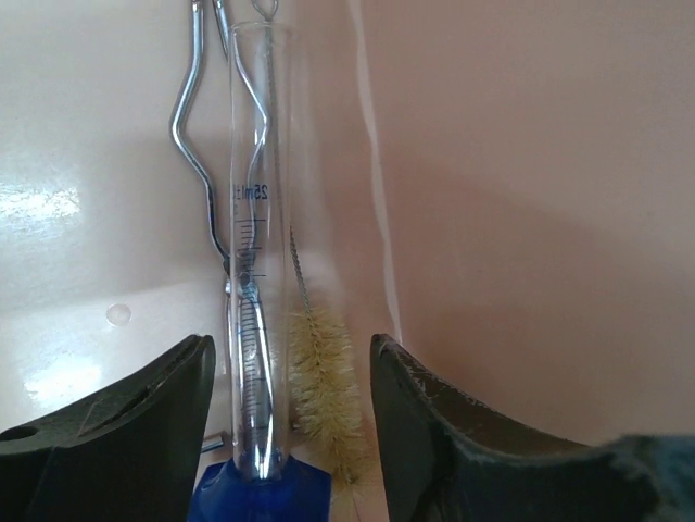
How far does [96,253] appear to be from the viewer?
153 millimetres

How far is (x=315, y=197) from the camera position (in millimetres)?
175

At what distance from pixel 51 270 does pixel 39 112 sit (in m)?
0.050

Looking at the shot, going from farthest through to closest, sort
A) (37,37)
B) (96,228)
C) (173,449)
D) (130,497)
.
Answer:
(96,228) > (37,37) > (173,449) > (130,497)

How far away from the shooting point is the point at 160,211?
0.513 ft

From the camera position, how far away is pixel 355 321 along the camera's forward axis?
0.193m

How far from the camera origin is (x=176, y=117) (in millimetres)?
150

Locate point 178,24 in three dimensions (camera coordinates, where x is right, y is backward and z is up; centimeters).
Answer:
(-5.3, -14.3, 7.4)

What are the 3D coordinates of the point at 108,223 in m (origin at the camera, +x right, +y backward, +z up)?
(-0.081, -0.151, 0.013)

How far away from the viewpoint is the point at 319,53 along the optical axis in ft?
0.519

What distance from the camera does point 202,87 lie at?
15.1 cm

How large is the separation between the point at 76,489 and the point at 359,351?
0.482 ft

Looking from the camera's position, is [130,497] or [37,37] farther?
[37,37]

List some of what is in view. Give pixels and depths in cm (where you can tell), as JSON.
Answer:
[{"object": "metal scissor-tongs", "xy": [178, 132], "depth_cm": 15.2}, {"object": "graduated cylinder", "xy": [253, 273], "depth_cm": 16.8}, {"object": "wire tube brush", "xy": [323, 381]}]

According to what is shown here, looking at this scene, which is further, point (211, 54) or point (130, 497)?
point (211, 54)

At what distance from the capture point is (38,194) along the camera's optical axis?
14.2 cm

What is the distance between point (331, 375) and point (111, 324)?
0.090 m

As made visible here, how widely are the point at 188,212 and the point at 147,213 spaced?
1.4cm
